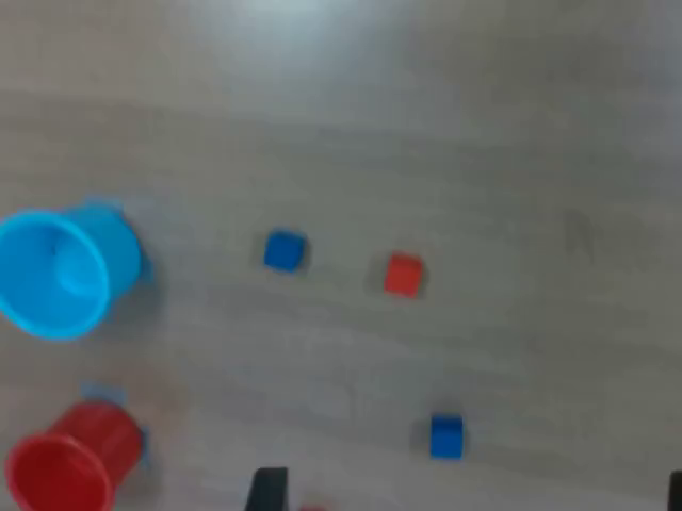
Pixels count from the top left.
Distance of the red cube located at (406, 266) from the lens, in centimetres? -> 49.0 centimetres.
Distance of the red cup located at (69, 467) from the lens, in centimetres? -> 60.9 centimetres.
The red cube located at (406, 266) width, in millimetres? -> 27 millimetres.
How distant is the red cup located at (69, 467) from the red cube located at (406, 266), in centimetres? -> 37.4 centimetres.
